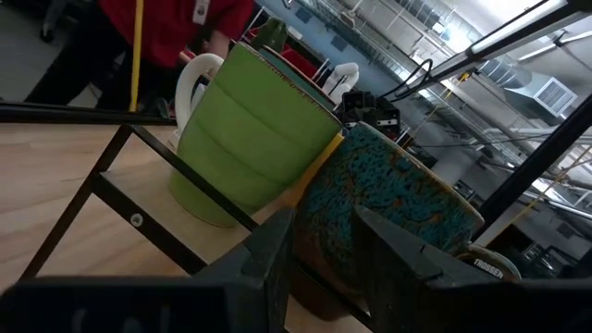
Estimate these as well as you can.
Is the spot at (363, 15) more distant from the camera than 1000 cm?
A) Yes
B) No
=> B) No
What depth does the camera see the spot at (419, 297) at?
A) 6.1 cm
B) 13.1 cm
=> A) 6.1 cm
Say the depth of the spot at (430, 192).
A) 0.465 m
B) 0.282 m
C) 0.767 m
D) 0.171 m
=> D) 0.171 m
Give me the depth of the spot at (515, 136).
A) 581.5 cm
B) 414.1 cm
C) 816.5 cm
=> B) 414.1 cm
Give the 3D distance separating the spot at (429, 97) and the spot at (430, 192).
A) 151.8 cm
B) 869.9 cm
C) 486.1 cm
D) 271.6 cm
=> C) 486.1 cm
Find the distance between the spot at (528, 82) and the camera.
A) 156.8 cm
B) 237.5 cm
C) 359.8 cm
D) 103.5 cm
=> C) 359.8 cm
